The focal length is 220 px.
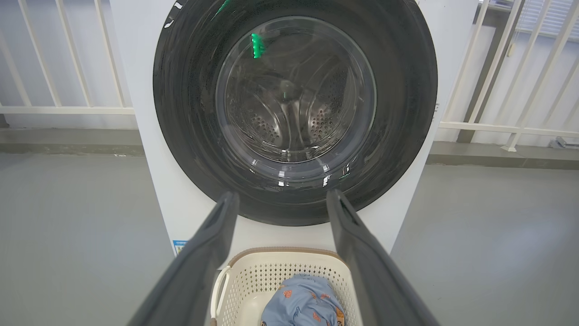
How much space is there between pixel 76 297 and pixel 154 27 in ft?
2.197

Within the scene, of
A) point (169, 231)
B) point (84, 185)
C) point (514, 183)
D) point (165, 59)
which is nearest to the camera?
point (165, 59)

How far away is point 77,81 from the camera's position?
1109 mm

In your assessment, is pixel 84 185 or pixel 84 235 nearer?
pixel 84 235

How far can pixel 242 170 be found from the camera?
0.455 meters

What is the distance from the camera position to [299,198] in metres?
0.474

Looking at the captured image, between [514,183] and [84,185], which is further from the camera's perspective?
[514,183]

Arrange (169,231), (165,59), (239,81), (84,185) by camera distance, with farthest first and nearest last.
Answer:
(84,185) > (169,231) > (239,81) > (165,59)

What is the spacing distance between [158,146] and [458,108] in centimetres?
159.0

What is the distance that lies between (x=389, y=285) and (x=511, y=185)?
5.065 feet

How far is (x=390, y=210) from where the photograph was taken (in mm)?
536

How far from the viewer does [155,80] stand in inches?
14.02

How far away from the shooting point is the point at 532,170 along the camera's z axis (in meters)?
1.287

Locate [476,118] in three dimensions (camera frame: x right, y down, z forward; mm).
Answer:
(1161, -253, 1345)

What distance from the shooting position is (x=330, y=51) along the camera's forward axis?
38.2 centimetres

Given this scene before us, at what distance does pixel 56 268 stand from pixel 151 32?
721 millimetres

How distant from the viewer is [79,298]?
1.733 ft

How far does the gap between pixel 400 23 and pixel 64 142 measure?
5.292 ft

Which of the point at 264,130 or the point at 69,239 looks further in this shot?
the point at 69,239

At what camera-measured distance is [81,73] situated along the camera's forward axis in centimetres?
108.1

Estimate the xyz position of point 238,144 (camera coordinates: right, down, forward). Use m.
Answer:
(-0.104, -0.031, 0.455)

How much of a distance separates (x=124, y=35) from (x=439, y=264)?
96.0 centimetres

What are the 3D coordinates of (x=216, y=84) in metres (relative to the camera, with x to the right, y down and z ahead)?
(-0.128, -0.132, 0.393)
